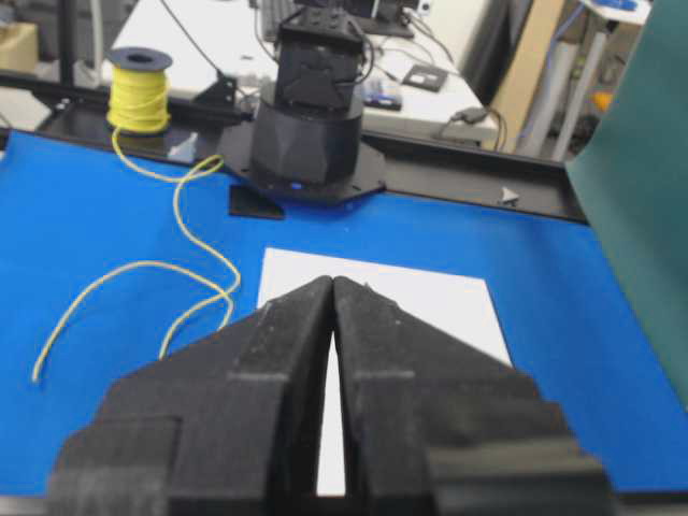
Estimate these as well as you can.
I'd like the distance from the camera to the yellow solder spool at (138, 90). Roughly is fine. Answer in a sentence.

The distance from the camera to the yellow solder spool at (138, 90) is 85 cm.

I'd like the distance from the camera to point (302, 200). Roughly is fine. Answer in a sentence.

The distance from the camera to point (302, 200) is 76 cm.

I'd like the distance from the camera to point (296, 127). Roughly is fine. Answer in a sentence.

The distance from the camera to point (296, 127) is 73 cm.

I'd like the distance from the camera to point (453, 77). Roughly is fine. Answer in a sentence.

The distance from the camera to point (453, 77) is 139 cm.

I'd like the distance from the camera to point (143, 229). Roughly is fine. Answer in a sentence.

The distance from the camera to point (143, 229) is 69 cm.

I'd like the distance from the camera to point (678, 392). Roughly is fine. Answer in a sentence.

The distance from the camera to point (678, 392) is 61 cm.

